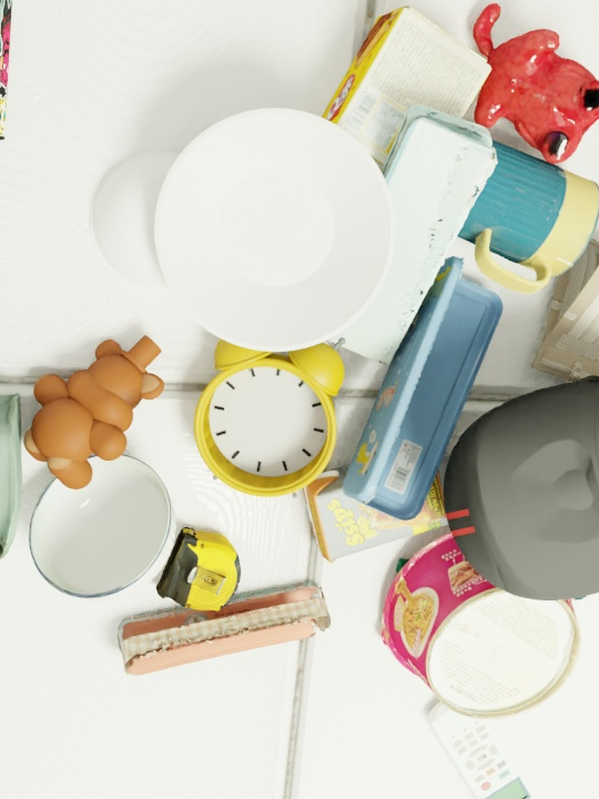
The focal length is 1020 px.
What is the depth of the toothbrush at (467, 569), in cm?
93.6
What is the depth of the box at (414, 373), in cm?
81.7
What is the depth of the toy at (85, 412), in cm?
79.8
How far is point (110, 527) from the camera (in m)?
0.782
